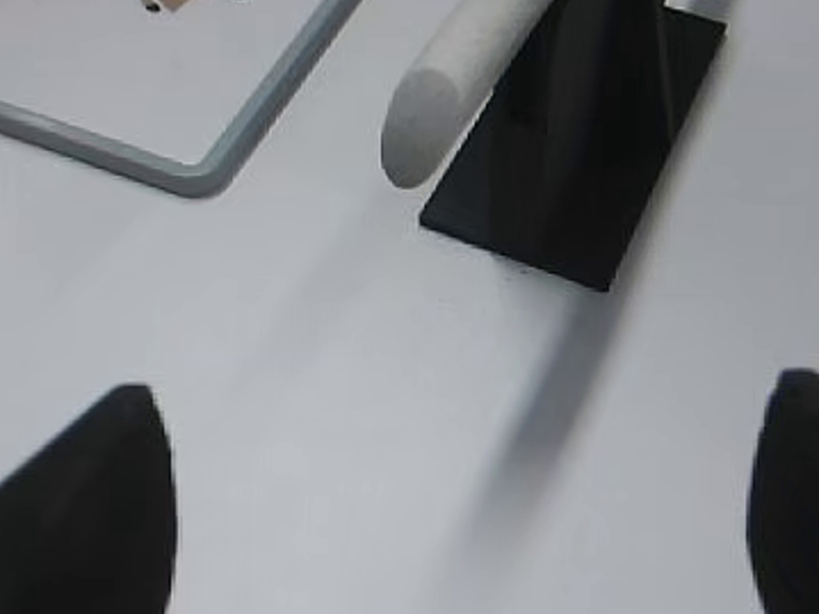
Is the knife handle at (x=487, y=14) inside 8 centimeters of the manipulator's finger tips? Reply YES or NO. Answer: NO
